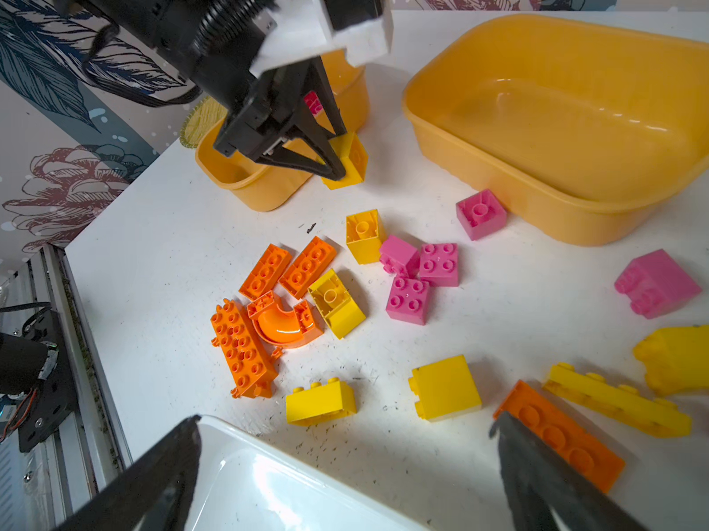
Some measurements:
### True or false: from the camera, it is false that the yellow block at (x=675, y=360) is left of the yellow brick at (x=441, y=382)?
True

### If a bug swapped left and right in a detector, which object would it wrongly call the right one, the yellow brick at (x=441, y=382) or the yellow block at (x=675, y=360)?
The yellow brick

